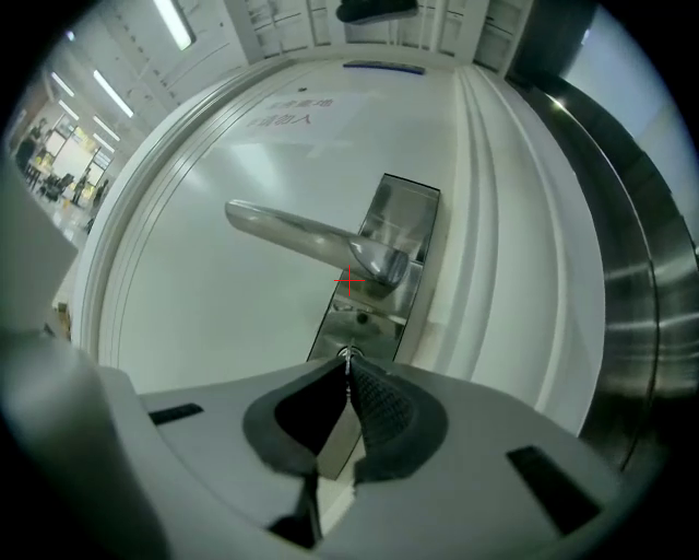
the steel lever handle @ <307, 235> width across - 21 millimeters
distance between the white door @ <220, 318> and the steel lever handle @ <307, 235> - 146 millimeters
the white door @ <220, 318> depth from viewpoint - 149 millimeters
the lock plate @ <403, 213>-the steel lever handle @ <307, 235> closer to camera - the steel lever handle
